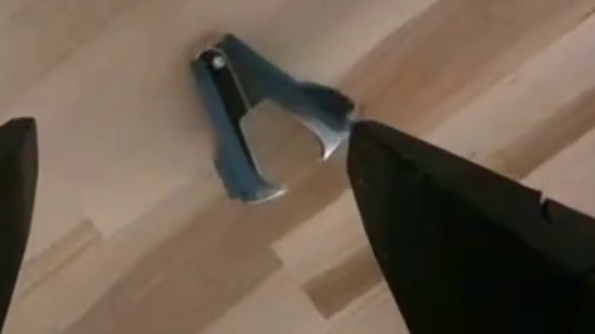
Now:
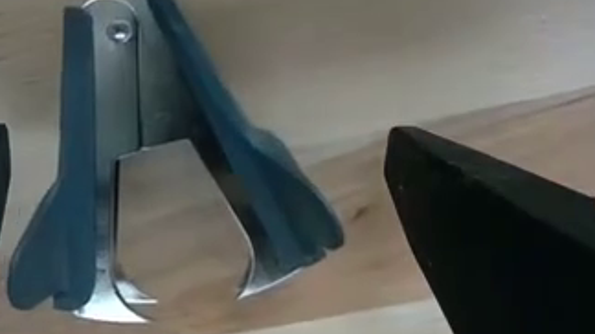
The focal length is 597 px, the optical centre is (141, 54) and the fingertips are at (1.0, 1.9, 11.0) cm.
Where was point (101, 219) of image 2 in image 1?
[245, 156]
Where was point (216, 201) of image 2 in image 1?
[299, 121]
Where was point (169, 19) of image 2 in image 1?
[236, 49]
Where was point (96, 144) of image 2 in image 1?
[228, 119]
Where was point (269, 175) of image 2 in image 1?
[313, 97]
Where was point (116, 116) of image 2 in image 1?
[231, 101]
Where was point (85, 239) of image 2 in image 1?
[243, 168]
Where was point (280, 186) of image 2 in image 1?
[321, 100]
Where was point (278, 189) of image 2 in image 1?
[320, 103]
